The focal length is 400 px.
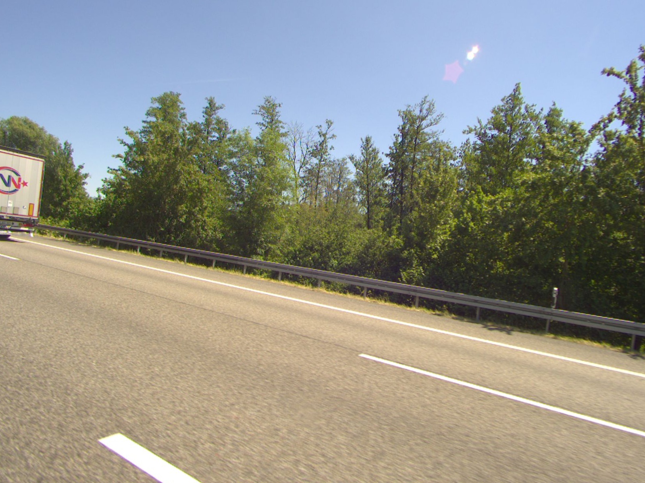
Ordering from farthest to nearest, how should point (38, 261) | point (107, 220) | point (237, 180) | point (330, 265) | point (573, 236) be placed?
1. point (107, 220)
2. point (237, 180)
3. point (330, 265)
4. point (38, 261)
5. point (573, 236)

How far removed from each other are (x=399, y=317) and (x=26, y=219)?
51.1 ft

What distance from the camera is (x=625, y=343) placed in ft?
39.6

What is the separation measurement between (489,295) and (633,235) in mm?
5285

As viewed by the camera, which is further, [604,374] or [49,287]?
[49,287]

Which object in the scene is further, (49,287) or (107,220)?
(107,220)

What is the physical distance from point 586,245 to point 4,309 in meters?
14.7

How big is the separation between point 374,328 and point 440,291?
743 centimetres

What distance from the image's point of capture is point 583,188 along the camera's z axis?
490 inches

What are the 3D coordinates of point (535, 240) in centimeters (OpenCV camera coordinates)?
(787, -5, 1439)

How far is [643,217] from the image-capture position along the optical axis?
13.2m

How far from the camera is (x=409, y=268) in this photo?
15985mm

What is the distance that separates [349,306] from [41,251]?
1351cm

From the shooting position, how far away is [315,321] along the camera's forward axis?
27.7ft

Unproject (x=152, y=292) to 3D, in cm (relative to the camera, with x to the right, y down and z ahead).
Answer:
(-400, 117, 954)

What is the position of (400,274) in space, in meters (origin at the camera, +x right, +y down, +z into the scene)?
(3.35, 1.36, 16.94)

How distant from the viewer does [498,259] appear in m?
14.4

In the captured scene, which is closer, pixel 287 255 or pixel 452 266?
pixel 452 266

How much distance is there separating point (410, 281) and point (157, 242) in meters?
15.9

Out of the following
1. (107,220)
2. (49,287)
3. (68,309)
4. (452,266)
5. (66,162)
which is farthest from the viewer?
(66,162)

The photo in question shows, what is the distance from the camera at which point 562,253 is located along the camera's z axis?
12.8 metres

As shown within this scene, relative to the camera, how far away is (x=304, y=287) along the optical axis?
631 inches

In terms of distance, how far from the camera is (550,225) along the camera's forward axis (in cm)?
1306
